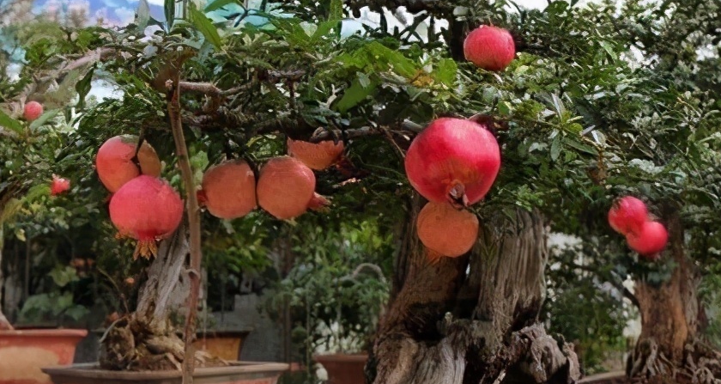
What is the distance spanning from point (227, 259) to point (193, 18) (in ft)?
11.7

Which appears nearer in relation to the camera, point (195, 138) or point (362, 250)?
point (195, 138)

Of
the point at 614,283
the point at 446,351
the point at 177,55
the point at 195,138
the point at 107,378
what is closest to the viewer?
the point at 177,55

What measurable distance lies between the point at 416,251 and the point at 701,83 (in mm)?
924

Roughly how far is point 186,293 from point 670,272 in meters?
1.41

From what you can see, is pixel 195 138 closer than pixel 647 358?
Yes

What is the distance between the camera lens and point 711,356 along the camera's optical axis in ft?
8.61

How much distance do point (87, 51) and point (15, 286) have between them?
4.69 metres

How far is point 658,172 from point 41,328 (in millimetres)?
3214

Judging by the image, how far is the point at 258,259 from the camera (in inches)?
166

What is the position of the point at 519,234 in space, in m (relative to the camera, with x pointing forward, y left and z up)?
(1.52, -0.25, -0.07)

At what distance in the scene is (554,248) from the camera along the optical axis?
314cm

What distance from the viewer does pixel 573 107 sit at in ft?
3.64

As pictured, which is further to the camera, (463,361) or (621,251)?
(621,251)

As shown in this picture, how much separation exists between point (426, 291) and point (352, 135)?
618mm

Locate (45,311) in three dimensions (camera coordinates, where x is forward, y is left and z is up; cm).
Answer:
(506, 169, -64)

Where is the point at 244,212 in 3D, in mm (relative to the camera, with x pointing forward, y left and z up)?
(931, 114, -20)

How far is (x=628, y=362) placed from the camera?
2.69 metres

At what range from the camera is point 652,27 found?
182 cm

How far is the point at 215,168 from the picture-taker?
930 mm

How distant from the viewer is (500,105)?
2.84 ft

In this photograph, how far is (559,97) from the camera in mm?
1015

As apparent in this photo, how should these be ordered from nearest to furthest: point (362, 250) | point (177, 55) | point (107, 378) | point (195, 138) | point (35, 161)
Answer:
point (177, 55) < point (195, 138) < point (35, 161) < point (107, 378) < point (362, 250)
